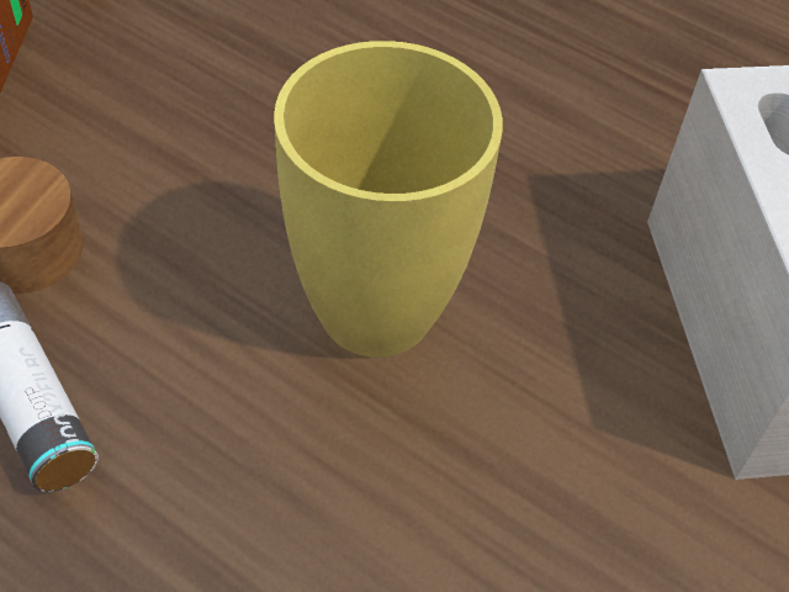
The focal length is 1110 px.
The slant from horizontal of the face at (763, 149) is 0 deg.
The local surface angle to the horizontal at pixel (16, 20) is 90 deg.
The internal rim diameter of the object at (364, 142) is 0.053 m.
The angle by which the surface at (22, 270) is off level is 90 deg.
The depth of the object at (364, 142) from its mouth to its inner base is 0.080 m.
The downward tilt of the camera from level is 53 deg.
